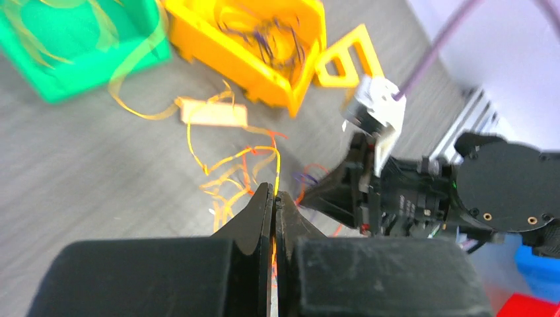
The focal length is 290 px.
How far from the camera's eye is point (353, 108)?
0.23 meters

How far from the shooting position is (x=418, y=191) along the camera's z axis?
25.3 cm

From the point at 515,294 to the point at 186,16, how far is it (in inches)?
30.07

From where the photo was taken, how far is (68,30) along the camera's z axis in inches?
11.16

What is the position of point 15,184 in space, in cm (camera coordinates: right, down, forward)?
(-24.0, 2.3, 25.6)

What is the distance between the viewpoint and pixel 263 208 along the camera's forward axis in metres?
0.11

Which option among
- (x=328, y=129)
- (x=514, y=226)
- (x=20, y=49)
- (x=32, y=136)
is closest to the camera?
(x=514, y=226)

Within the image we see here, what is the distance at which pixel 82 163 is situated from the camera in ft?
0.92

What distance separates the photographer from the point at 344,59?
42.4 centimetres

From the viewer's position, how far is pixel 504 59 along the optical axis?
0.54 metres

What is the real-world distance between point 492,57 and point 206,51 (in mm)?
553

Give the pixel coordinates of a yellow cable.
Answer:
(277, 165)

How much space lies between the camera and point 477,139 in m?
0.21

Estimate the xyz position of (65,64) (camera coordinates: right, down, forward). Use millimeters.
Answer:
(-186, -82, 245)

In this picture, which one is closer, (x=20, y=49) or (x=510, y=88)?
(x=20, y=49)

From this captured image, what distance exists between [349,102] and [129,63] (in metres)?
0.21

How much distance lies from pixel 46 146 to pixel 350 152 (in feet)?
0.95

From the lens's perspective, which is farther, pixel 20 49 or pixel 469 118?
pixel 469 118
